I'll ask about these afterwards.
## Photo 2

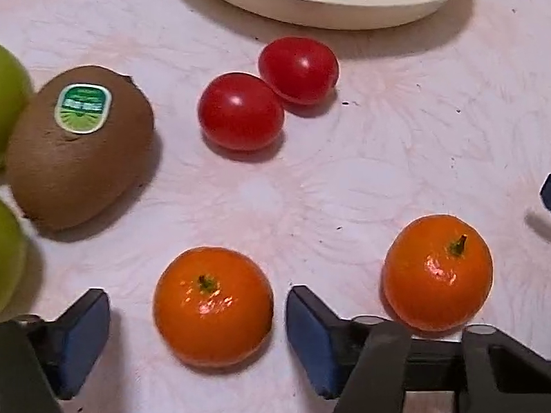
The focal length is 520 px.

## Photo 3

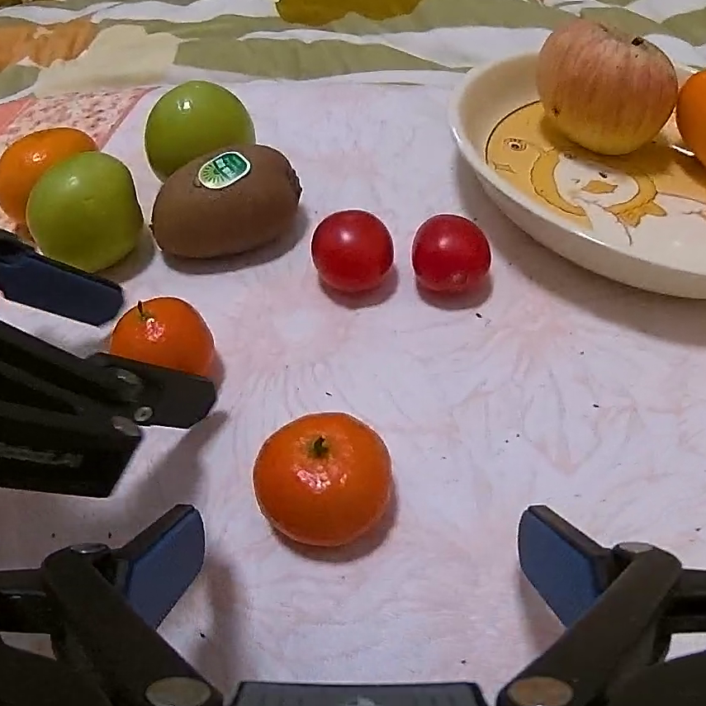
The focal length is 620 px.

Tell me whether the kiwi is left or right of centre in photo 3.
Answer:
left
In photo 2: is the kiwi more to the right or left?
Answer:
left
